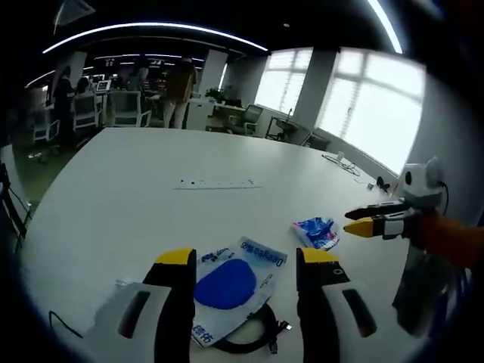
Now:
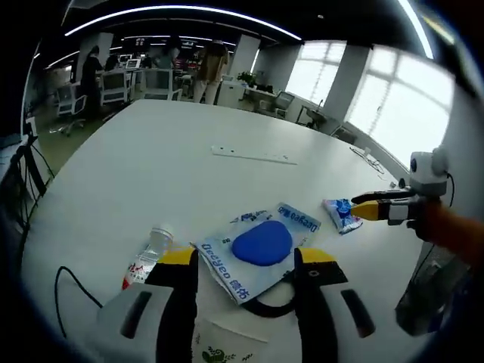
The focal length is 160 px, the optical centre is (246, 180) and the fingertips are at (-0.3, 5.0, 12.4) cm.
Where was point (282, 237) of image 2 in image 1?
[245, 277]
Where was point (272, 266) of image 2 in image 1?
[235, 309]
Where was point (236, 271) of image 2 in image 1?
[199, 317]
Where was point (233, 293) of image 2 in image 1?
[197, 338]
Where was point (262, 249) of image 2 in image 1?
[224, 291]
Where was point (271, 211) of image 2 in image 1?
[233, 248]
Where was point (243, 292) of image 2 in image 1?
[207, 336]
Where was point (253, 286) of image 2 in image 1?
[217, 330]
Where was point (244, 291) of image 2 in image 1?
[208, 335]
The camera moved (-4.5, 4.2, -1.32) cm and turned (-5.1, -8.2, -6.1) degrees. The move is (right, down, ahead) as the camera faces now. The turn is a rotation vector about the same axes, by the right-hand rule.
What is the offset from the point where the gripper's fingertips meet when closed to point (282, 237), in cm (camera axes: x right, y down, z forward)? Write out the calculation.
In image 1: (245, 277)
Lens distortion: too large to triangulate
Depth ≈ 25.0 cm
Right of the camera ≈ 6.1 cm
Down from the camera ≈ 9.7 cm
From the fingertips = (right, down, depth) - fingertips = (6.1, 9.7, 25.0) - (-0.3, 5.0, 12.4) = (6.4, 4.7, 12.6) cm
Between the fingers? no
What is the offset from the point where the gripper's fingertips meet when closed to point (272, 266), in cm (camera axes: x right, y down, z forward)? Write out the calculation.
In image 1: (235, 309)
Lens distortion: too large to triangulate
Depth ≈ 20.0 cm
Right of the camera ≈ 3.7 cm
Down from the camera ≈ 12.3 cm
From the fingertips = (right, down, depth) - fingertips = (3.7, 12.3, 20.0) - (-0.3, 5.0, 12.4) = (4.0, 7.3, 7.6) cm
Between the fingers? no
